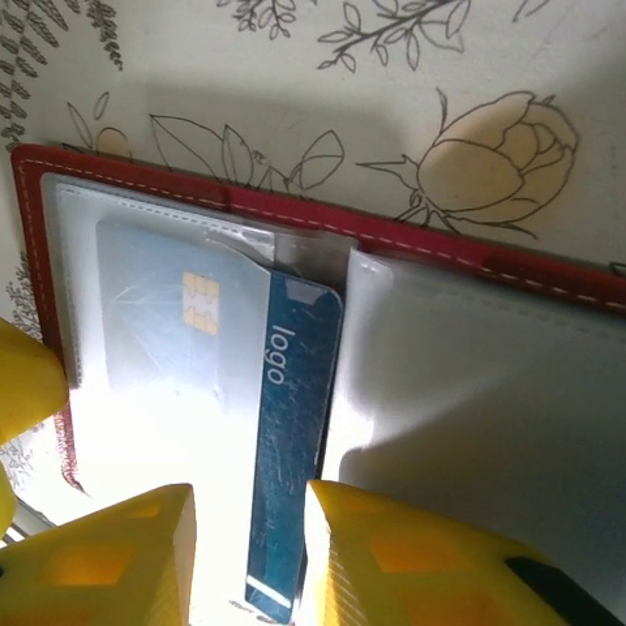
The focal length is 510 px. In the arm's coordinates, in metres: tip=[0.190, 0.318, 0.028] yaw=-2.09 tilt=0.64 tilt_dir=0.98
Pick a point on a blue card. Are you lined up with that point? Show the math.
Blue card: pixel (307, 309)
Going straight down, the gripper lands at: (287, 469)
Gap right in the image ≈ 0.004 m
Gap up in the image ≈ 0.036 m
Image right, in the arm's axes = (cos(yaw), sin(yaw)) = (cos(-2.09), sin(-2.09)) = (-0.496, -0.868)
Image up, in the arm's axes = (-sin(yaw), cos(yaw)) = (0.868, -0.496)
Move = gap right * image right + gap up * image up = 0.004 * (-0.496, -0.868) + 0.036 * (0.868, -0.496) = (0.029, -0.021) m
Goal = tip + move = (0.190, 0.318) + (0.029, -0.021) = (0.219, 0.297) m
Length of the move = sqrt(0.029^2 + (-0.021)^2) = 0.036 m
Lined up (within 0.02 m)? 0.036 >= 0.02, so no
